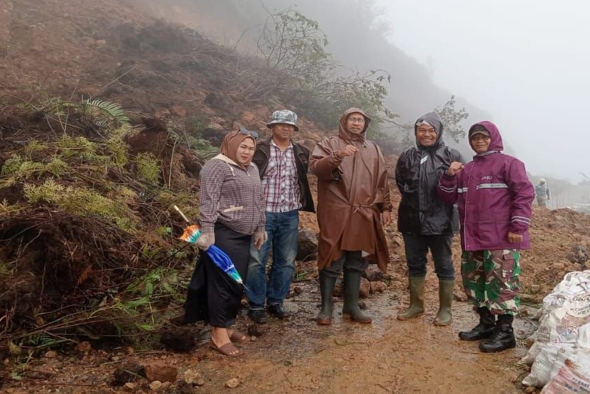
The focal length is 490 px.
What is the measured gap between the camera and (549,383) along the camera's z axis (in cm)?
249

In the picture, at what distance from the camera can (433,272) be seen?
5.71 metres

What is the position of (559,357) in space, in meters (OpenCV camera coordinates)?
(1.44, 0.87, 2.63)

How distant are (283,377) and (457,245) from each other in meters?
4.32

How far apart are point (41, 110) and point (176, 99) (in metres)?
3.77

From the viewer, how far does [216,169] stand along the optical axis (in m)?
3.33

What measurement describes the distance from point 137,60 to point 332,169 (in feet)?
28.7

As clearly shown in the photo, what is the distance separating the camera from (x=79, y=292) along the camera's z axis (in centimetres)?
363

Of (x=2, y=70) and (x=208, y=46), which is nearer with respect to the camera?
(x=2, y=70)

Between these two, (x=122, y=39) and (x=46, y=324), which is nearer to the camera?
(x=46, y=324)

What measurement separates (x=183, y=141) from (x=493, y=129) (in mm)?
4994

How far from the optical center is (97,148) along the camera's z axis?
5.61 meters

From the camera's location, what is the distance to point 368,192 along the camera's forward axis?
390 cm

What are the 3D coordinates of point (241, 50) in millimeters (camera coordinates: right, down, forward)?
(-1951, -5357, 17715)

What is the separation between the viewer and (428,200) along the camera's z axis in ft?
12.4

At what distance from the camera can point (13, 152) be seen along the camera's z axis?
494cm

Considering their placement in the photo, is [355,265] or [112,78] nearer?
[355,265]

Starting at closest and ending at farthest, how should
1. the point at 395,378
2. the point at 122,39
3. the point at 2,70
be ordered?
1. the point at 395,378
2. the point at 2,70
3. the point at 122,39

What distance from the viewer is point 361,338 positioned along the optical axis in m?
3.73

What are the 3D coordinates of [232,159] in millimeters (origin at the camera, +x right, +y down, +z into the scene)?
(-433, -266, 3444)

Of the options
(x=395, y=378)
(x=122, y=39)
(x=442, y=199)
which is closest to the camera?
(x=395, y=378)

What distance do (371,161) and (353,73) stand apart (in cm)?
2385

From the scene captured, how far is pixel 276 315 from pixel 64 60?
342 inches
